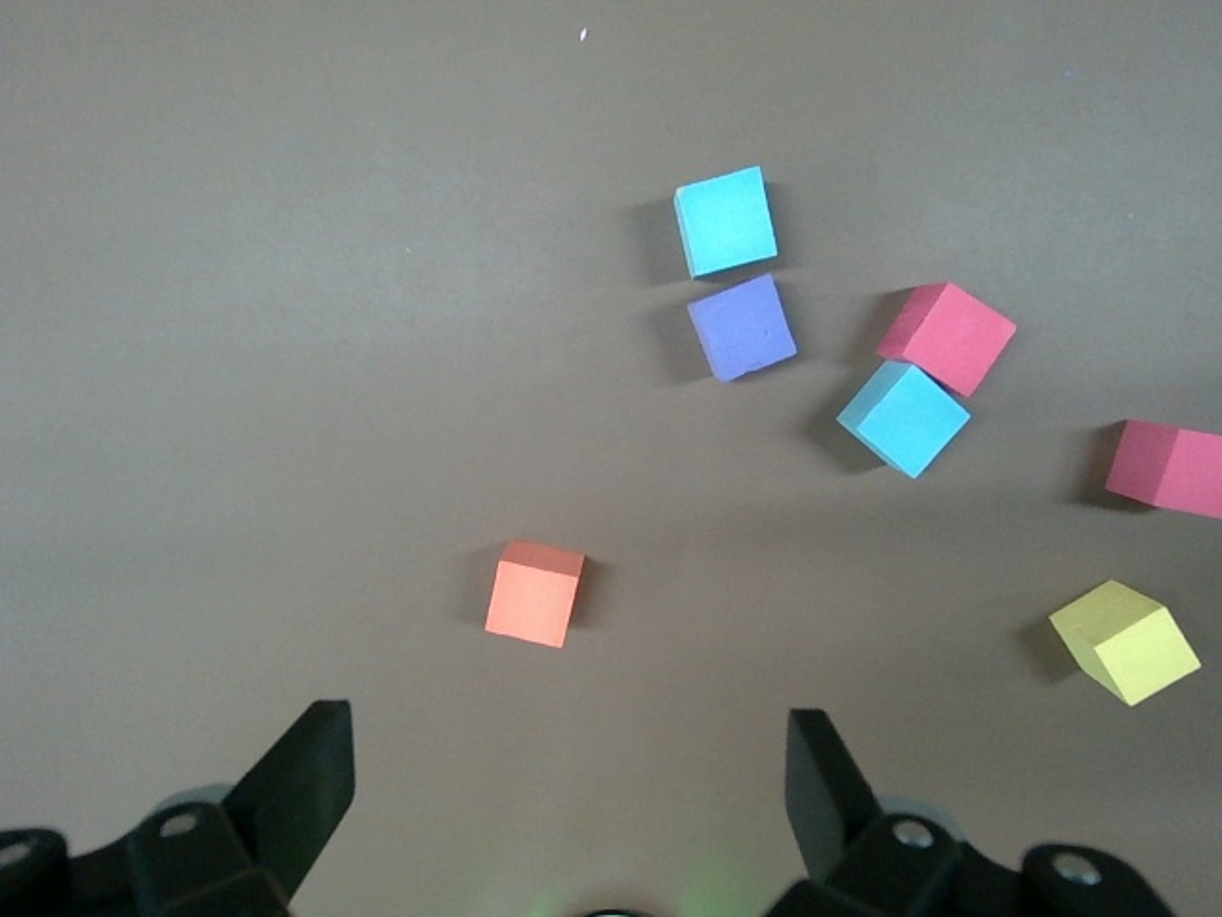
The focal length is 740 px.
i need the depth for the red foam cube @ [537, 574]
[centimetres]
The camera is 56.6 centimetres from the red foam cube @ [537, 574].
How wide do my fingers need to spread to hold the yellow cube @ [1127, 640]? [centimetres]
Around 7.7 centimetres, I'd say.
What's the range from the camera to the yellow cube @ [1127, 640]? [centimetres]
Somewhere near 55.8 centimetres.
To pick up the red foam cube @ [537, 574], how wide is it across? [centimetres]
That'd be about 6.2 centimetres.
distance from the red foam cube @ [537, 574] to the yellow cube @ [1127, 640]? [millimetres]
Estimated: 452 millimetres.
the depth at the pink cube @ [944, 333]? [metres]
Somewhere near 0.520 metres.
